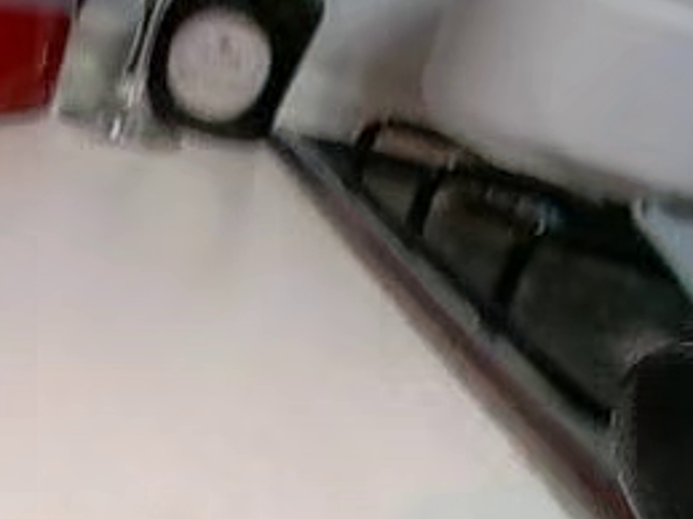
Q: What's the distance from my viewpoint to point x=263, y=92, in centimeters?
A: Approx. 61.6 centimeters.
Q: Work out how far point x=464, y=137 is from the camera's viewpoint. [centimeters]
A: Approx. 56.6 centimeters.
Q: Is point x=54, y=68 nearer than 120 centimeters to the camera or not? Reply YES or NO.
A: YES.
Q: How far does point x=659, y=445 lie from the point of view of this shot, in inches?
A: Approx. 3.9 inches.
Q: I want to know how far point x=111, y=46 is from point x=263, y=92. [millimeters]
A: Approx. 100 millimeters.
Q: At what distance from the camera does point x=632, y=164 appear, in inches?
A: Approx. 20.8 inches.
